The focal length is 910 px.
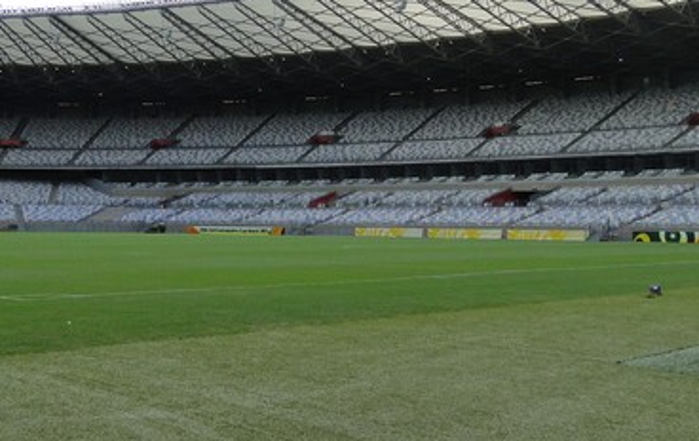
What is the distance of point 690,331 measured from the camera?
507 inches

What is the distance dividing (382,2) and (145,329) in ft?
173

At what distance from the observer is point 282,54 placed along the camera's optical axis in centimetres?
7863

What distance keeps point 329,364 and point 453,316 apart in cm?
522

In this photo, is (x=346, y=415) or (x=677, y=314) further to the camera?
(x=677, y=314)

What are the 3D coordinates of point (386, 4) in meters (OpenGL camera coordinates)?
(2.53, 14.83, -62.54)

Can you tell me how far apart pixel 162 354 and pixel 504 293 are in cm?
1052

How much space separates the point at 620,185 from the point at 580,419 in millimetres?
68561

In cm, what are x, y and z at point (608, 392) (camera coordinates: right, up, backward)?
(229, -152, -835)

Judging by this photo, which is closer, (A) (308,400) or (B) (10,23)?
(A) (308,400)

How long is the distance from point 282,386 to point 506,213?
65.2 meters

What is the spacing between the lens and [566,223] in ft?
219

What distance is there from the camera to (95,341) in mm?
11108

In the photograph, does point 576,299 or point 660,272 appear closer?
point 576,299

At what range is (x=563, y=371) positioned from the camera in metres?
9.43

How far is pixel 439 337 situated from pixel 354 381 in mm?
3450

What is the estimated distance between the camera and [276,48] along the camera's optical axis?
77401mm

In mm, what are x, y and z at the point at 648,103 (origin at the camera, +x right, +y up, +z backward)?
(24790, 9753, -77474)

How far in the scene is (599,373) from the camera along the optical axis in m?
9.38

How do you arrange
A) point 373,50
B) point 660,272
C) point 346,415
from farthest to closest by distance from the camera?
point 373,50 → point 660,272 → point 346,415

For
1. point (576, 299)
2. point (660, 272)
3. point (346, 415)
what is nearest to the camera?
point (346, 415)

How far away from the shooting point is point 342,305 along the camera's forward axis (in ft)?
53.4

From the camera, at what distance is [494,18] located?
6480cm
